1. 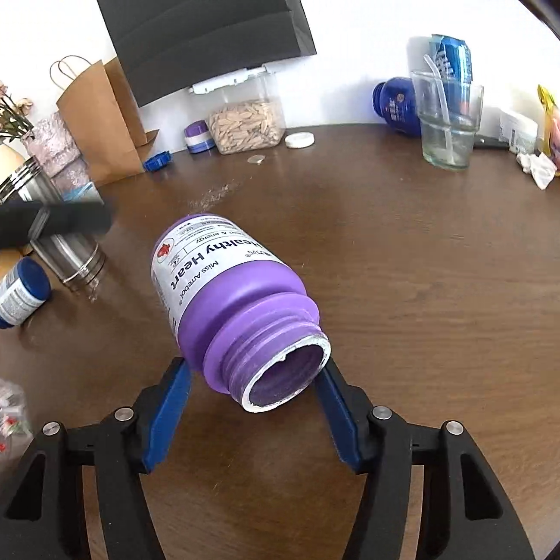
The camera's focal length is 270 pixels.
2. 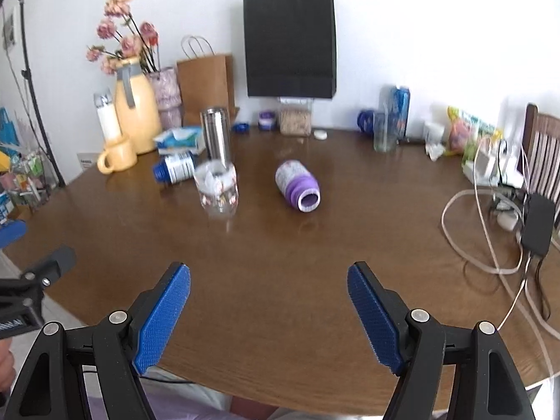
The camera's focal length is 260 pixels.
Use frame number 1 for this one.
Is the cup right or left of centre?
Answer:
Right.
